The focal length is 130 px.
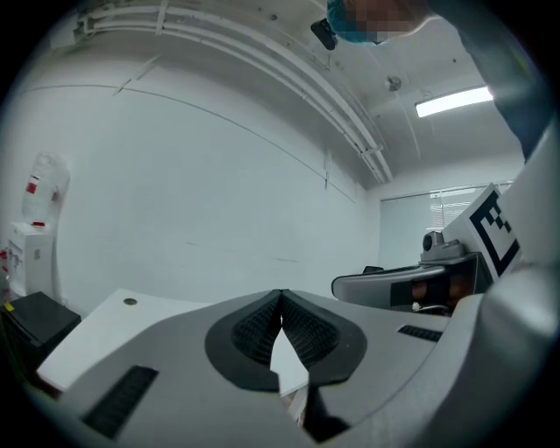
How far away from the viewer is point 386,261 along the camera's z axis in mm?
1866

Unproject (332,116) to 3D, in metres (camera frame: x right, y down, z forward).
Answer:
(0.628, -1.277, 1.242)

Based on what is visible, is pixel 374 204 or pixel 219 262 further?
pixel 374 204

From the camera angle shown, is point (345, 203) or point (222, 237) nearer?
point (222, 237)

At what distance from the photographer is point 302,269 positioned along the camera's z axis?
1.321m

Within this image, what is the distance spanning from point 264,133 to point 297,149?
43.5cm

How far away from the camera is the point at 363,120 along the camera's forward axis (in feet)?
5.251

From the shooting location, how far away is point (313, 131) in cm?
162.0

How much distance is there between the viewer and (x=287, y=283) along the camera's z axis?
120.6 centimetres

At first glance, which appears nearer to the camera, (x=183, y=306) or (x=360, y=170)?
(x=183, y=306)

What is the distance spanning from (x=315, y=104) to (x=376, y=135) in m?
1.430

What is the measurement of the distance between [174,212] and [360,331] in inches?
40.25

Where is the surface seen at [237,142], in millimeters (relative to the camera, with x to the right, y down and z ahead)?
(-364, -716, 1007)

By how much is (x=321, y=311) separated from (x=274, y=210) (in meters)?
1.127

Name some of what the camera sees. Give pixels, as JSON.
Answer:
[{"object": "desk", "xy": [87, 337]}]

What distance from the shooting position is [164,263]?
0.680m

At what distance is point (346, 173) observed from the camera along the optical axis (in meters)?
1.989

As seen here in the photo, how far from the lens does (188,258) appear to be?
2.543 feet
